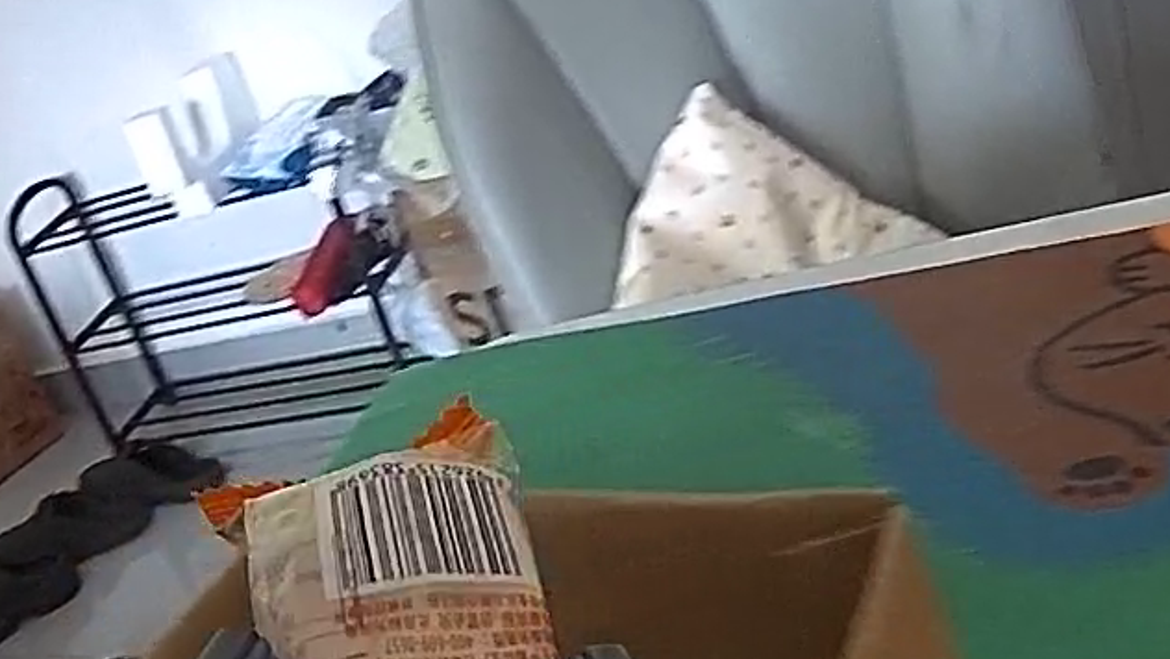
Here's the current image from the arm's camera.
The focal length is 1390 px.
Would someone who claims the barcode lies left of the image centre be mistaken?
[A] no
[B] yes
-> A
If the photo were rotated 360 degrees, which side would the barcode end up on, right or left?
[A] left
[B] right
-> A
